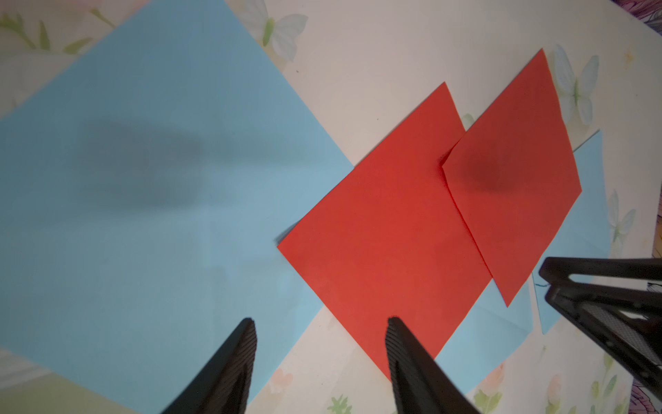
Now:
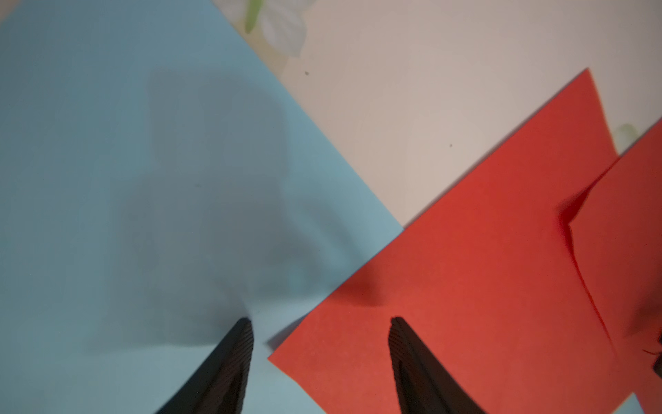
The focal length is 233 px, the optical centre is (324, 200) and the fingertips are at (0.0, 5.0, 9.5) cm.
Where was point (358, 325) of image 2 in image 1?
[331, 229]
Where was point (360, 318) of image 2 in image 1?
[332, 225]
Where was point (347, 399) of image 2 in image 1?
[325, 280]
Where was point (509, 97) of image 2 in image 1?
[405, 95]
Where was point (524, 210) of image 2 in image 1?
[419, 160]
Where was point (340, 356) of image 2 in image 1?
[320, 249]
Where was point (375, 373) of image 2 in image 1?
[343, 262]
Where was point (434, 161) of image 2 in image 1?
[368, 128]
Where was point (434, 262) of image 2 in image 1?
[373, 188]
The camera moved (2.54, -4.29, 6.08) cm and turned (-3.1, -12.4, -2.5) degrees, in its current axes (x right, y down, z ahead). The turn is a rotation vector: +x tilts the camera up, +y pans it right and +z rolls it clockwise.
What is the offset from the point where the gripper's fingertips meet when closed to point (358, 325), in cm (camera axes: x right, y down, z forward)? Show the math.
In image 1: (331, 229)
Lens distortion: small
Corrected for the turn = (331, 229) rotated by (3.1, 12.4, 2.5) degrees = (381, 218)
Disparity in y = 218 - 325 = -107 px
Pixels from centre = 218 - 200 = 18 px
Depth = (focal length * move down - pixels from centre * move ahead) / disparity = (233 * (-4.29) - 18 * 6.08) / (-107) = (-999.57 - 109.44) / (-107) = -1109.01 / (-107) = 10.4 cm
Right of the camera: about 1.5 cm
Down from the camera: about 5.2 cm
From the fingertips = (right, down, depth) - fingertips = (1.5, 5.2, 10.4) - (0.0, 5.0, 9.5) = (1.5, 0.2, 0.9) cm
Between the fingers? maybe
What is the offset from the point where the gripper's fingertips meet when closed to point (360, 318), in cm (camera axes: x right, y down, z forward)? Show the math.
In image 1: (332, 225)
Lens distortion: small
Corrected for the turn = (332, 225) rotated by (3.1, 12.4, 2.5) degrees = (383, 214)
Disparity in y = 214 - 318 = -104 px
Pixels from centre = 214 - 200 = 14 px
Depth = (focal length * move down - pixels from centre * move ahead) / disparity = (233 * (-4.29) - 14 * 6.08) / (-104) = (-999.57 - 85.12) / (-104) = -1084.69 / (-104) = 10.4 cm
Right of the camera: about 1.6 cm
Down from the camera: about 5.0 cm
From the fingertips = (right, down, depth) - fingertips = (1.6, 5.0, 10.4) - (0.0, 5.0, 9.5) = (1.6, 0.0, 0.9) cm
Between the fingers? maybe
